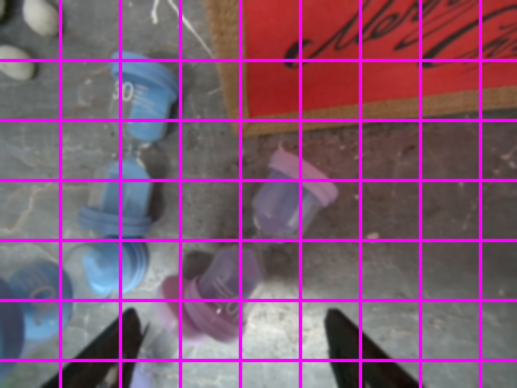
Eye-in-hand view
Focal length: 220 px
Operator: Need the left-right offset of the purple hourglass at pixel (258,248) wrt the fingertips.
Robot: Right by 1.4 cm
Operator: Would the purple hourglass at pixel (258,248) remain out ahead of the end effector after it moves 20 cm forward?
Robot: No
